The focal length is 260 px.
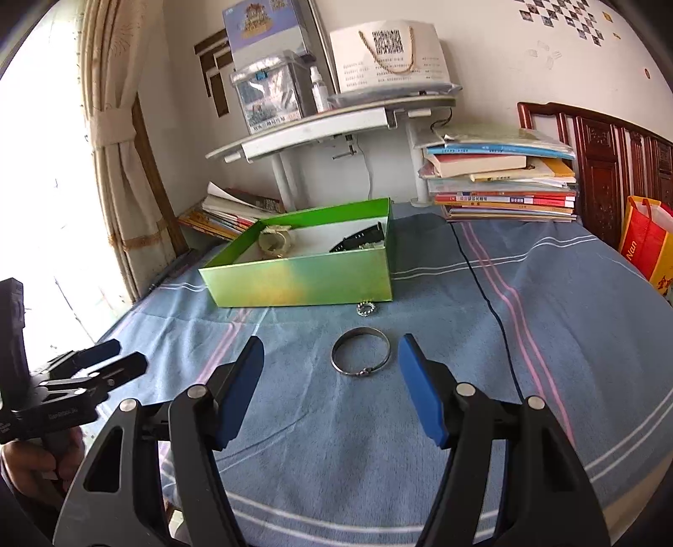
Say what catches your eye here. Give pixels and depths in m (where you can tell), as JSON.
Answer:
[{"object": "green box", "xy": [303, 282], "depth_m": 0.318}, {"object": "black cable", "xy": [497, 317]}, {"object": "pale watch", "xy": [275, 240], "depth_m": 0.504}, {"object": "small sparkly ring", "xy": [366, 308]}, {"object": "silver bangle", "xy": [360, 351]}, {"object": "black watch", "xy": [361, 237], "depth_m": 0.442}]

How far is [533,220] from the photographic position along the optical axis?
0.37 metres

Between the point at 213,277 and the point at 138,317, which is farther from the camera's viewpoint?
the point at 138,317

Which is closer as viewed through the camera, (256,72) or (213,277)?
(213,277)

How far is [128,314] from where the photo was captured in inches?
17.89

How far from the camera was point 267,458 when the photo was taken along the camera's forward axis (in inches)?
6.52

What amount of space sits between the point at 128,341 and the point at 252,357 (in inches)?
17.43

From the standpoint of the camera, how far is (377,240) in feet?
1.44

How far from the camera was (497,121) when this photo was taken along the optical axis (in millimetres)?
484

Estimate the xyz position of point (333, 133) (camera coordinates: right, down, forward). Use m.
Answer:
(0.001, -0.212, 0.353)

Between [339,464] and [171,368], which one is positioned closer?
[339,464]

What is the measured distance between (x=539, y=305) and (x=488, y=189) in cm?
24.4

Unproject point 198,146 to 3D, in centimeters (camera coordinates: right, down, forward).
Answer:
(-42.6, -40.1, 66.7)

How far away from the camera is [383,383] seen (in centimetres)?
21.1

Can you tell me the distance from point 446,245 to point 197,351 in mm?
402

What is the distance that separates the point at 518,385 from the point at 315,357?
0.657 feet

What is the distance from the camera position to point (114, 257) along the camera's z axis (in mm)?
444

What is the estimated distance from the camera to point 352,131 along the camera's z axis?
0.36 metres
